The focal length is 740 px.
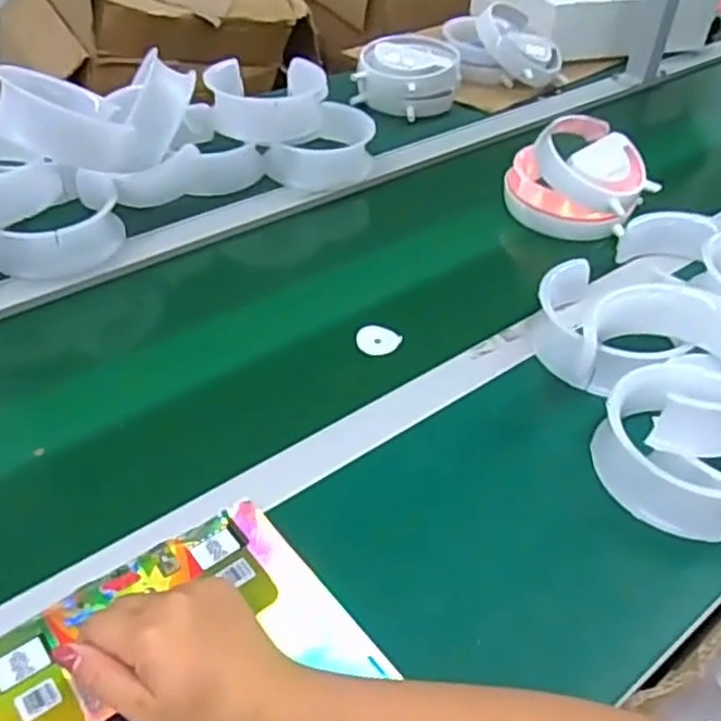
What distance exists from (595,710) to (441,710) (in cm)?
7.8

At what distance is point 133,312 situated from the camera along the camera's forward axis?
88.9cm

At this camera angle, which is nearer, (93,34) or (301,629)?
(301,629)

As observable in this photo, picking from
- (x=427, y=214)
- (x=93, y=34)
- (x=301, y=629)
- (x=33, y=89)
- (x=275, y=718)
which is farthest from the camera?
(x=93, y=34)

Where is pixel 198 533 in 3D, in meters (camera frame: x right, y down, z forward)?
(-0.114, 0.122, 0.523)

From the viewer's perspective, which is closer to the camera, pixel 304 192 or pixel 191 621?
pixel 191 621

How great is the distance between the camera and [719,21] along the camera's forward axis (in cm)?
138.7

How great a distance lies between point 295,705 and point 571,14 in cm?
114.8

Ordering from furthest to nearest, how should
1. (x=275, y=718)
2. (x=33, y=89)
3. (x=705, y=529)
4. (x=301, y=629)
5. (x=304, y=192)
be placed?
1. (x=304, y=192)
2. (x=33, y=89)
3. (x=705, y=529)
4. (x=301, y=629)
5. (x=275, y=718)

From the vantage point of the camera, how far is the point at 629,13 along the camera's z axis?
46.10 inches

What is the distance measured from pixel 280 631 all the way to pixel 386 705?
109 millimetres

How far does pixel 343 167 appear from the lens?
91.6 centimetres

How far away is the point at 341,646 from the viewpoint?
470mm

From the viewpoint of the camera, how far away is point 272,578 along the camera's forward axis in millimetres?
503

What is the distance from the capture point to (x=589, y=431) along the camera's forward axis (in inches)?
23.81

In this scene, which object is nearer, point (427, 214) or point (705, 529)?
point (705, 529)

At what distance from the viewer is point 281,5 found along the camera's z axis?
5.920 feet

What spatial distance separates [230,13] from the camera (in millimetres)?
1711

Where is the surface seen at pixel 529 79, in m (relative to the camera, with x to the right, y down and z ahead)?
(0.257, -0.427, 1.129)

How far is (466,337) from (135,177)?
404 millimetres

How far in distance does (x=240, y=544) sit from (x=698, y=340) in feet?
1.339

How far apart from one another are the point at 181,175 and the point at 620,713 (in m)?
0.715

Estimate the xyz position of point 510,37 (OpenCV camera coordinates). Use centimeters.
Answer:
(23.0, -49.4, 113.3)
